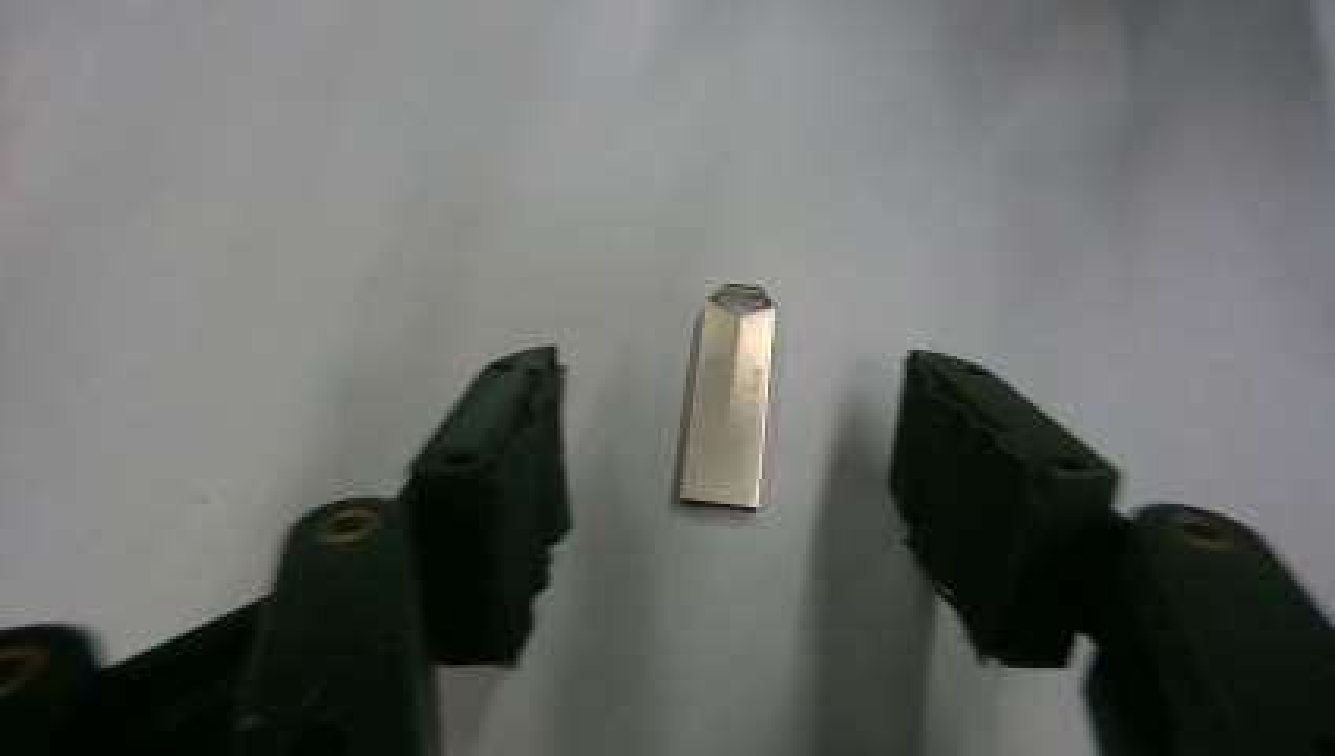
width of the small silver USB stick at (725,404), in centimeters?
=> 1.4 centimeters.
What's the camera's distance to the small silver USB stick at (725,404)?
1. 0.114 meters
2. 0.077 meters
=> 1. 0.114 meters
